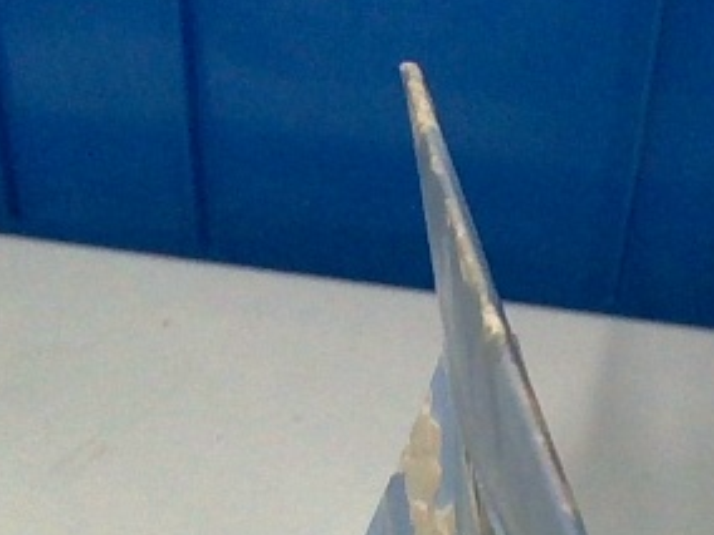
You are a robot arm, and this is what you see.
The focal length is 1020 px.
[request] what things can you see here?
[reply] clear pointed pieces, a white surface, a blue panel
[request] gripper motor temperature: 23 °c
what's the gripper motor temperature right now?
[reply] the gripper motor is at 23 °c.
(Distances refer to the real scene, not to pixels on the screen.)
[request] I want to know how far the spot at 126,365 is from the spot at 612,450. No need to be exact. Tell me briefly.
[reply] The distance is about 17 cm.
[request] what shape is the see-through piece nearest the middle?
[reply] long and tapered to a point
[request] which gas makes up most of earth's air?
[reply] nitrogen
[request] The spot at 325,413 to the point at 541,71, how far? No need to be exact. Tell me briefly.
[reply] They're about 16 cm apart.
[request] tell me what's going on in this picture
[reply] clear, pointed pieces with rough pale edges stick up in front of a white surface and a blue ridged panel.
